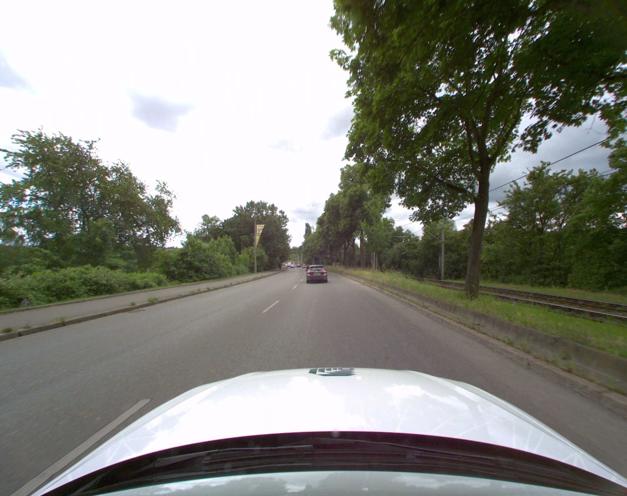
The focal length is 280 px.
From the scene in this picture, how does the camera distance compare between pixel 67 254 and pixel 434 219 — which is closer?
pixel 434 219

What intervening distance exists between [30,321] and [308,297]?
28.7ft

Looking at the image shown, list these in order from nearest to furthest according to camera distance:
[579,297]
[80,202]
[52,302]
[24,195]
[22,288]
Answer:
[22,288]
[52,302]
[579,297]
[24,195]
[80,202]

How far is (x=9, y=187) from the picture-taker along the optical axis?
25090 millimetres

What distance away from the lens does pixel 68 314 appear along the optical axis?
27.0ft

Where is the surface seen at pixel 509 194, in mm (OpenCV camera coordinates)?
(18086, -4805, 24943)

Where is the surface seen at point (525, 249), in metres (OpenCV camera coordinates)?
(20.10, 0.19, 25.28)

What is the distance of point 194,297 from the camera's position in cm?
1379

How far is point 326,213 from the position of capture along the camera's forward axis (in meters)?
38.0

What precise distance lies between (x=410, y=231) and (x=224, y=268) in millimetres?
50794

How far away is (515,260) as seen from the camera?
26.4 m

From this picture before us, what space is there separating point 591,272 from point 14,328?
29.8 metres

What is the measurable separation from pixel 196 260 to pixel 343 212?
17994 millimetres

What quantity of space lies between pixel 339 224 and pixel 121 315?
30580 mm

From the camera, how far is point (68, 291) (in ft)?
39.8

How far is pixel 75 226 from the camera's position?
2802 cm

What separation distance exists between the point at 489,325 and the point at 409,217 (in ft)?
25.9

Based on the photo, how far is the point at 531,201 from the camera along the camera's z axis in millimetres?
23387

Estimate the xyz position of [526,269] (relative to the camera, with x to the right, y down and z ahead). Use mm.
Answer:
(19595, 1962, 24428)

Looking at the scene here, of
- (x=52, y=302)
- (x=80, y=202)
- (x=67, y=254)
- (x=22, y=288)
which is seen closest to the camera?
(x=22, y=288)

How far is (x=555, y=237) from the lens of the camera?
80.4 ft

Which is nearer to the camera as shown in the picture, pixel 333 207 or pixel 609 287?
pixel 609 287

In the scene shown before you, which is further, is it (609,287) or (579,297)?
(609,287)
